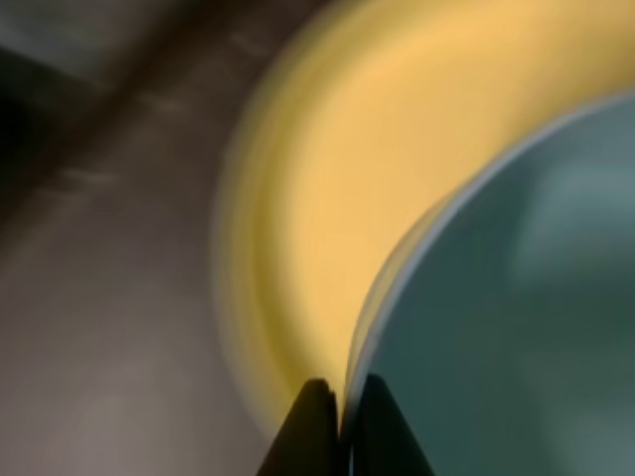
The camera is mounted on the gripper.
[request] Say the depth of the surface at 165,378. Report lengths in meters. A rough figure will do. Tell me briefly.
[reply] Depth: 0.22 m.
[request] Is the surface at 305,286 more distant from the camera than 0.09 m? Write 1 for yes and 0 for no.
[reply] 1
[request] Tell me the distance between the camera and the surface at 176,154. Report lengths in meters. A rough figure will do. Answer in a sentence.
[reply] The depth is 0.22 m.
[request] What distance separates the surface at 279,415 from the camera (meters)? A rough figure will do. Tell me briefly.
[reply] 0.21 m.
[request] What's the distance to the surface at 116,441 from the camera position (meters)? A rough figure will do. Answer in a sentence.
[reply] It's roughly 0.22 m from the lens.
